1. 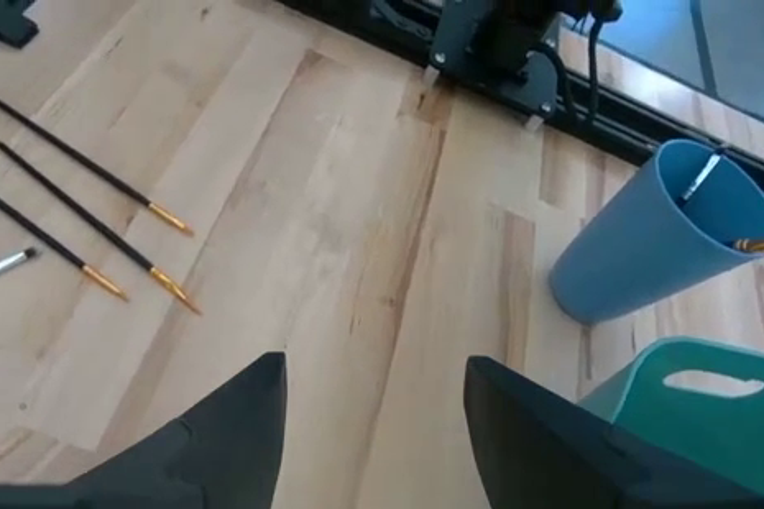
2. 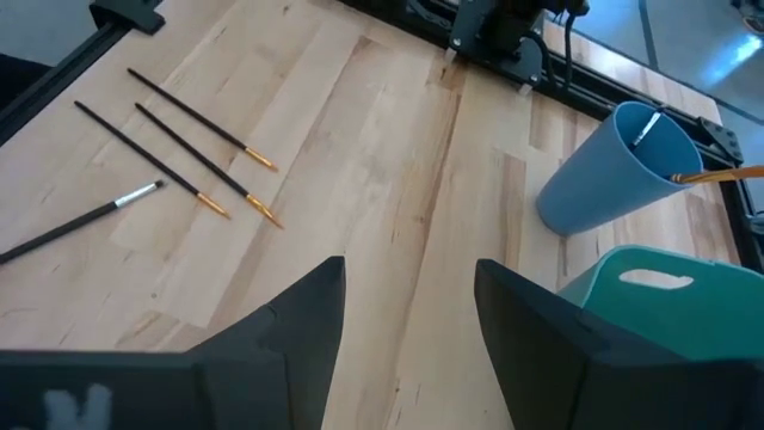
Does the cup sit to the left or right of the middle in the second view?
right
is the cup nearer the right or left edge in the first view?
right
